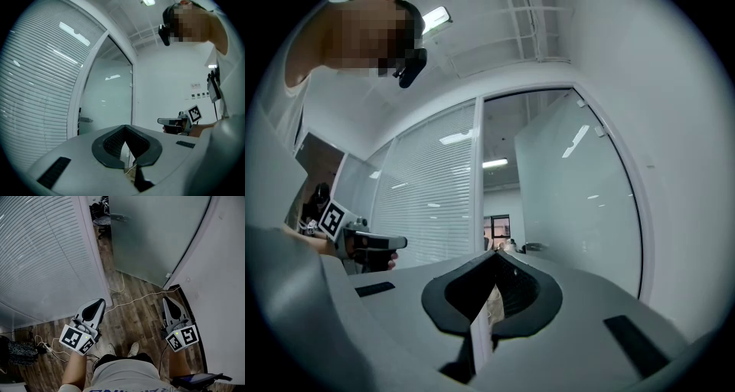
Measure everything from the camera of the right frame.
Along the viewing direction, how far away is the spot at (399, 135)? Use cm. 124.4 centimetres
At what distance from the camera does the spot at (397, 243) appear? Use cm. 18.1 centimetres
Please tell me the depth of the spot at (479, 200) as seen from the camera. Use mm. 647 millimetres
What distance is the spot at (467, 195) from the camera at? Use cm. 67.4 centimetres
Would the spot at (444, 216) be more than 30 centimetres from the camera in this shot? yes
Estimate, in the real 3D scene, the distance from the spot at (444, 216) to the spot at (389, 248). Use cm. 52.7 centimetres
